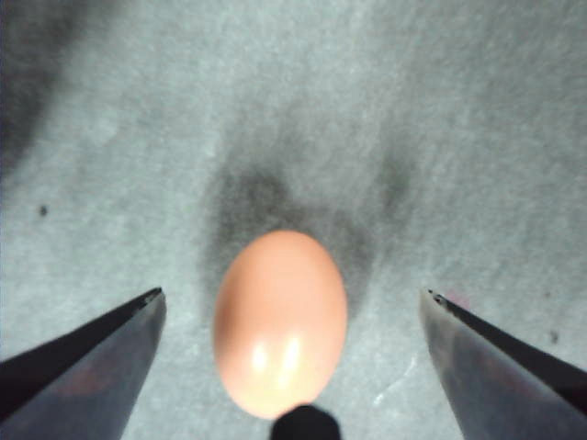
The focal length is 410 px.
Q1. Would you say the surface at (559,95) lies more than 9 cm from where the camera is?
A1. yes

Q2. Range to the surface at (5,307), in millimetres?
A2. 166 mm

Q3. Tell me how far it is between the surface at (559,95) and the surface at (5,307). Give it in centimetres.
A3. 22 cm

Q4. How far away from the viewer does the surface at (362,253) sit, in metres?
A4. 0.15 m

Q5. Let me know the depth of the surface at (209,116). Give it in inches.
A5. 6 in

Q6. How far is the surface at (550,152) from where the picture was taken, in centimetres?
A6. 15 cm

